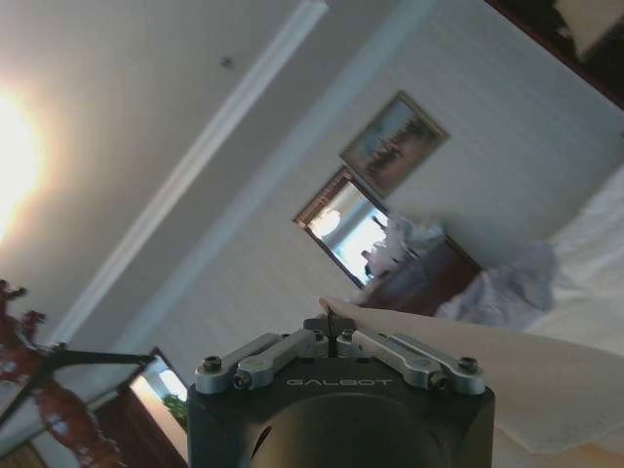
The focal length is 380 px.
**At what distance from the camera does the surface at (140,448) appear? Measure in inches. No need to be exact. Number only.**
174

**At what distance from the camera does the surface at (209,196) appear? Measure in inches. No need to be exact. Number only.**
137

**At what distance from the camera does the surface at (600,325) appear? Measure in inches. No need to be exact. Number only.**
27

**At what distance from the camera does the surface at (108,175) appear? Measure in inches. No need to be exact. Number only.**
99

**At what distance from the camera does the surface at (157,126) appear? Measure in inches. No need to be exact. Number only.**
98

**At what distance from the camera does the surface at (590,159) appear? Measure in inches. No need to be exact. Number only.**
116

